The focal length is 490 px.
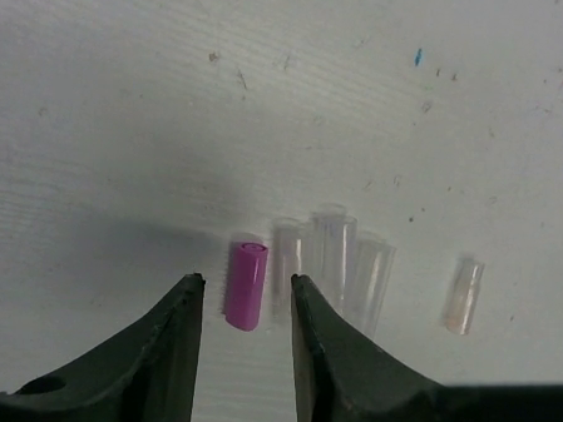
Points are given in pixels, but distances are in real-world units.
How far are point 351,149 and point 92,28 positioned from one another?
98 mm

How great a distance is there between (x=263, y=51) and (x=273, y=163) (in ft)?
0.127

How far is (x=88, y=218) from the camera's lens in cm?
16.2

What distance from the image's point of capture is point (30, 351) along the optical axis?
16.8 cm

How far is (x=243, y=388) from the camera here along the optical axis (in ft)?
0.651

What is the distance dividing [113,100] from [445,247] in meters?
0.145

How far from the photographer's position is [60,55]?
0.482 ft

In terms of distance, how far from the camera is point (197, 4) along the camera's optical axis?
0.508ft

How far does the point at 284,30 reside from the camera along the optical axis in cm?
16.5

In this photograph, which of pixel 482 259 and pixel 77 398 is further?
pixel 482 259

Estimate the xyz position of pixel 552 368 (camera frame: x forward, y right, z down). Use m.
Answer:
(0.252, 0.140, 0.082)

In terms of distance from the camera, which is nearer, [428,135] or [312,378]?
[312,378]

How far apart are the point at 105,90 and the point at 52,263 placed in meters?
0.060

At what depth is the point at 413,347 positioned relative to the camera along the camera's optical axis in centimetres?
22.0

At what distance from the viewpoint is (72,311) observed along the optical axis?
0.169m

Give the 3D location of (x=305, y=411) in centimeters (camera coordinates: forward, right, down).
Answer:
(9.6, 0.5, 3.9)

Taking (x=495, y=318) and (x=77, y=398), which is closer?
(x=77, y=398)

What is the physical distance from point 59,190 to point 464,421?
15.1 cm

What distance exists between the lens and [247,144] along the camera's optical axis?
172 mm

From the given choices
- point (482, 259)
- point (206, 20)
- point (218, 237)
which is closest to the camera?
point (206, 20)

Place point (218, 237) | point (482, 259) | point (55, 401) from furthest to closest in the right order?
point (482, 259) > point (218, 237) > point (55, 401)

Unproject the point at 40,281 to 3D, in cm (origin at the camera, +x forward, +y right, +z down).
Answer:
(16.3, -8.1, 2.3)
